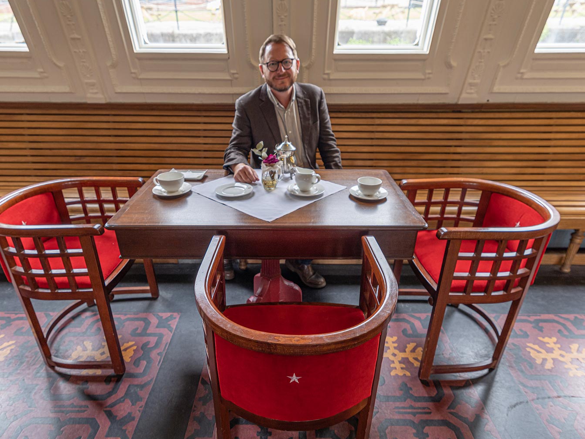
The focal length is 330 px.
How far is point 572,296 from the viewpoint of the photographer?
2641 millimetres

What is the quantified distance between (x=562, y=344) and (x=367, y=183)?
1.74 meters

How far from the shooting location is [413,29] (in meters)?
2.98

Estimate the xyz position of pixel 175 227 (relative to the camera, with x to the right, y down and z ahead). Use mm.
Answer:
(-535, 37, 1493)

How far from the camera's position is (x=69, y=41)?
109 inches

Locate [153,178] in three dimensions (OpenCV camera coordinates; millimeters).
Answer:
(-849, -247, 1998)

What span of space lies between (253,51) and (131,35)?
1.03m

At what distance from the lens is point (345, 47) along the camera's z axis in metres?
2.97

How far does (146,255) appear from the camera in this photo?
1570 millimetres

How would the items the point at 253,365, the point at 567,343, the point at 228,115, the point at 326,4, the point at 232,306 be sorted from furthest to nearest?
the point at 228,115
the point at 326,4
the point at 567,343
the point at 232,306
the point at 253,365

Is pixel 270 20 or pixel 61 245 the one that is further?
pixel 270 20

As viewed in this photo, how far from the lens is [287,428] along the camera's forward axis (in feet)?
3.58

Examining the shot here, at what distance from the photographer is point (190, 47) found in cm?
295

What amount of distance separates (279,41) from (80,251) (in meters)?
1.64

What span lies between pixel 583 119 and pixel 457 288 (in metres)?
2.69

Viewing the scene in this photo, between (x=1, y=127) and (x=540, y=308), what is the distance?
195 inches

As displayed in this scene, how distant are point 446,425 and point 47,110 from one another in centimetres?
401

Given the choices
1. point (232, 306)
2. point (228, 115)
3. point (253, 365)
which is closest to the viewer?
point (253, 365)

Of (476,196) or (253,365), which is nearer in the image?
(253,365)

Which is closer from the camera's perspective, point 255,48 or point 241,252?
point 241,252

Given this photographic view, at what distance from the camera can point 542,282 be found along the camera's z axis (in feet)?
9.25

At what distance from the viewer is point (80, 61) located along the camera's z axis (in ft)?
9.38

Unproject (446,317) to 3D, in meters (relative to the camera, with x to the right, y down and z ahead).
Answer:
(1.09, 0.70, 2.39)
